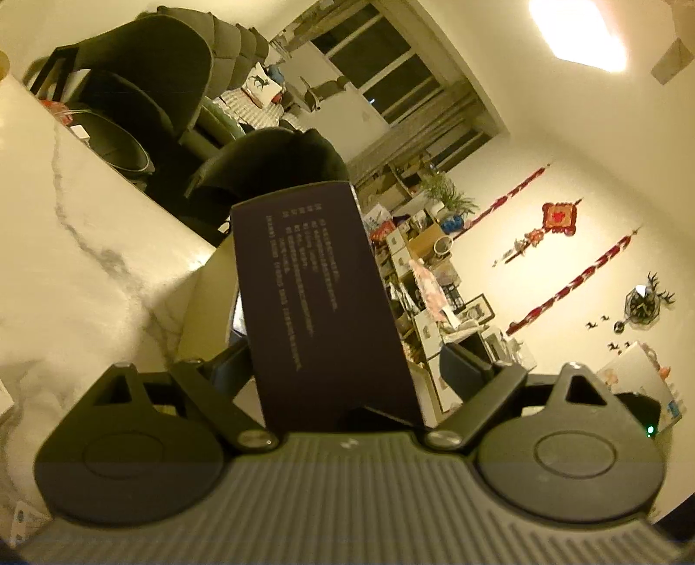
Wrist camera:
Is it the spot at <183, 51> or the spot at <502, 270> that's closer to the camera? The spot at <183, 51>.
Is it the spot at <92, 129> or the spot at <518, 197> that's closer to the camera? The spot at <92, 129>.
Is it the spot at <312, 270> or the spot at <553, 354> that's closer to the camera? The spot at <312, 270>.
